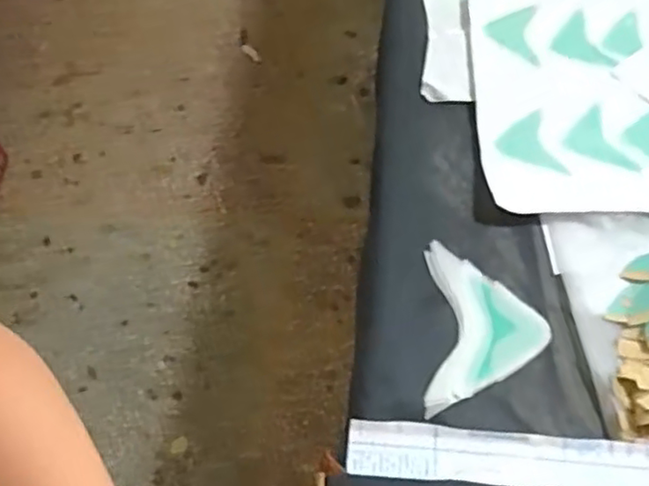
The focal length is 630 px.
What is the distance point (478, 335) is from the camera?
0.677 meters

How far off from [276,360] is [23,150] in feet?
3.355

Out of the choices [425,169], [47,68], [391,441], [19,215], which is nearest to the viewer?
[391,441]

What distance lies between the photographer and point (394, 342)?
2.210 ft

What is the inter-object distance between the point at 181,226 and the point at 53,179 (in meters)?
0.421

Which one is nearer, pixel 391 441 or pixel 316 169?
pixel 391 441

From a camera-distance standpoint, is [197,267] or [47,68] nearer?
[197,267]

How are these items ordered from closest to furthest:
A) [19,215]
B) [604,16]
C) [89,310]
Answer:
[604,16]
[89,310]
[19,215]

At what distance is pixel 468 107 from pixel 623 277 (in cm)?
28.9

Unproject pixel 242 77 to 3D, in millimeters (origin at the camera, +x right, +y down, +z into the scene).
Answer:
(-258, -522, 1994)

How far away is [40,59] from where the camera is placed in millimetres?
2065

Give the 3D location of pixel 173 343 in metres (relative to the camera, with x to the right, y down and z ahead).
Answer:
(-0.363, 0.243, 1.528)

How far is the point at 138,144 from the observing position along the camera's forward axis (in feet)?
6.133

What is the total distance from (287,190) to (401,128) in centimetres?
94.6

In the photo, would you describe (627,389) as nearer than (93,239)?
Yes

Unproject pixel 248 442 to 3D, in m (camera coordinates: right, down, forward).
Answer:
(-0.167, 0.440, 1.402)

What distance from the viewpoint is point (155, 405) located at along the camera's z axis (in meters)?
1.451

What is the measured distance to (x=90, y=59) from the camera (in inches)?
81.00

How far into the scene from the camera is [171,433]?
1419 mm

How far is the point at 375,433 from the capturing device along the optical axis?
514 mm

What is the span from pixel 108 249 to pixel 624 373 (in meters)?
1.366

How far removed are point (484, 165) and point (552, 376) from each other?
0.271 meters

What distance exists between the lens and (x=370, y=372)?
65.6 cm
